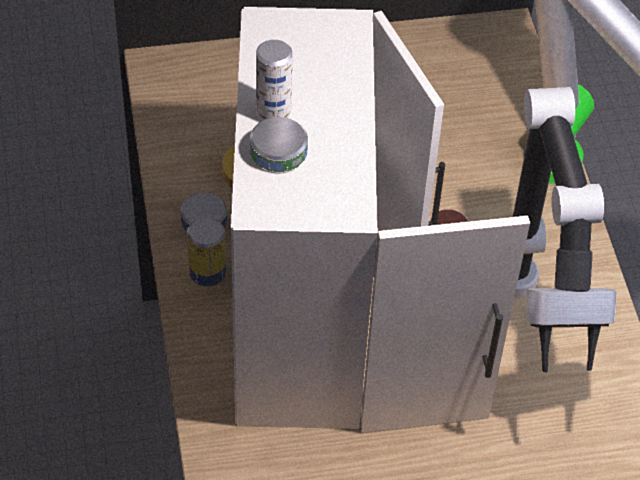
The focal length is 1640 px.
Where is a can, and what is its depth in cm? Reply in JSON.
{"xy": [273, 79], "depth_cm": 237.2}
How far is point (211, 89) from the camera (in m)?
3.219
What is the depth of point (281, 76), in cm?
237.0
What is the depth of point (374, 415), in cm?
270.9
